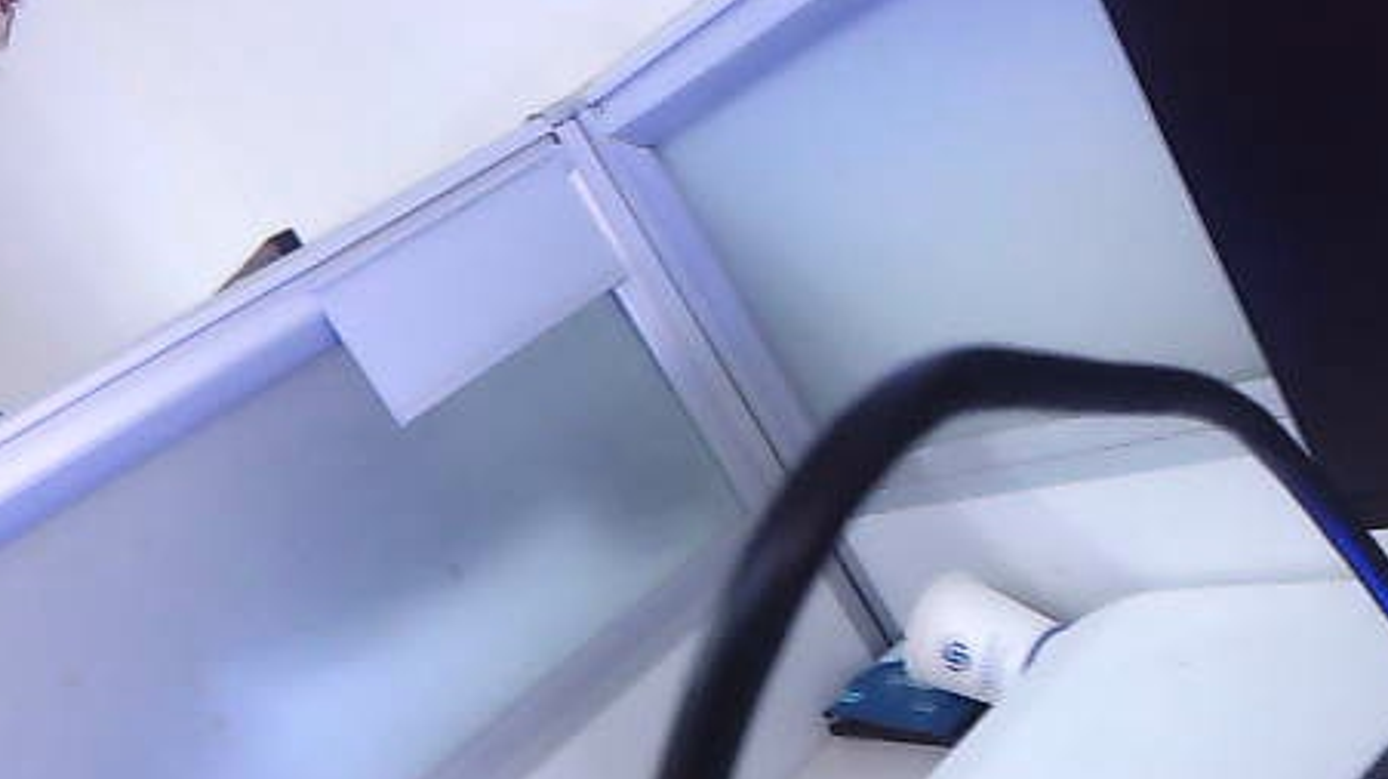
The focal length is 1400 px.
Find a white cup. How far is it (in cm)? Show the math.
Pixel: (974, 635)
Opposite edges: (947, 688), (999, 591)
Size in pixels = √((999 − 947)² + (688 − 591)²) = 110 px
Real size ≈ 6.6 cm
Depth = focal length × real size ÷ size in pixels = 1400 × 6.6 ÷ 110 = 84.0 cm
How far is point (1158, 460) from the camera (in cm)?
72.3
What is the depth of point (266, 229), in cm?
142.9
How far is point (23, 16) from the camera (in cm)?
152.0
